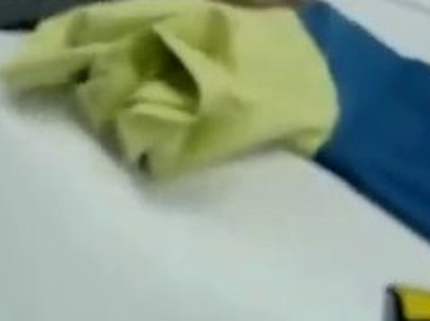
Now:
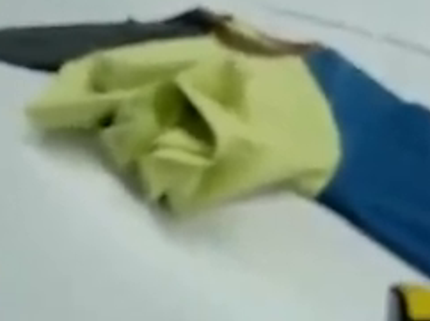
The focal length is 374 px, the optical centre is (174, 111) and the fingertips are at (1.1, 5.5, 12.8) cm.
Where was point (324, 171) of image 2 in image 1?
[320, 129]
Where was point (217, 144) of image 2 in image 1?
[202, 98]
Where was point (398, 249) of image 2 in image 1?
[402, 214]
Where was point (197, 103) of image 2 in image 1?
[179, 53]
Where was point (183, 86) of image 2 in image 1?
[164, 35]
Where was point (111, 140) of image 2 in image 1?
[86, 97]
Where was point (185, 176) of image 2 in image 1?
[168, 134]
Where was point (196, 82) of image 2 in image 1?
[178, 31]
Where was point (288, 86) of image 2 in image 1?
[279, 38]
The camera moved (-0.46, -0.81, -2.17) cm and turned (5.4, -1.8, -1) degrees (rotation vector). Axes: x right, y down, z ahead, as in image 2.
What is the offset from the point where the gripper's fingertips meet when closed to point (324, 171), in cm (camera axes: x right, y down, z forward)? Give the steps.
Same point in image 1: (320, 129)
Lens distortion: too large to triangulate
Depth ≈ 23.2 cm
Right of the camera ≈ 9.9 cm
Down from the camera ≈ 4.0 cm
From the fingertips = (right, down, depth) − fingertips = (9.9, 4.0, 23.2) − (1.1, 5.5, 12.8) = (8.8, -1.5, 10.4) cm
Between the fingers? no
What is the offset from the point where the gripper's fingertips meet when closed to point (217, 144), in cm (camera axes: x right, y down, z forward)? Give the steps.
Same point in image 1: (202, 98)
Lens distortion: too large to triangulate
Depth ≈ 21.2 cm
Right of the camera = (x − centre x) × depth ÷ focal length = (217 − 174) × 21.2 ÷ 374 = 2.4 cm
Down from the camera = (y − centre y) × depth ÷ focal length = (144 − 111) × 21.2 ÷ 374 = 1.9 cm
From the fingertips = (right, down, depth) − fingertips = (2.4, 1.9, 21.2) − (1.1, 5.5, 12.8) = (1.3, -3.6, 8.4) cm
Between the fingers? no
